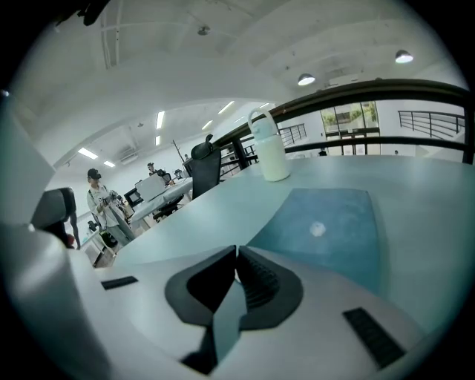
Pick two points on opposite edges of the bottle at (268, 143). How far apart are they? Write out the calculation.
Physical size: about 7.5 cm
Edges: (255, 147), (281, 140)
Size in the image = sqrt((281 - 255)^2 + (147 - 140)^2) = 27 px
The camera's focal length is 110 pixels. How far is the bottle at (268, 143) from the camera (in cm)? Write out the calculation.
Distance from the camera = focal length * physical size / size in the image = 110 * 7.5 / 27 = 30.6 cm
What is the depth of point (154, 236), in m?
0.292
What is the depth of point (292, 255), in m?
0.110
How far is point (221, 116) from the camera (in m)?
5.040
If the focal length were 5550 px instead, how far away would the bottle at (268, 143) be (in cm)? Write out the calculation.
Distance from the camera = focal length * physical size / size in the image = 5550 * 7.5 / 27 = 1541.7 cm
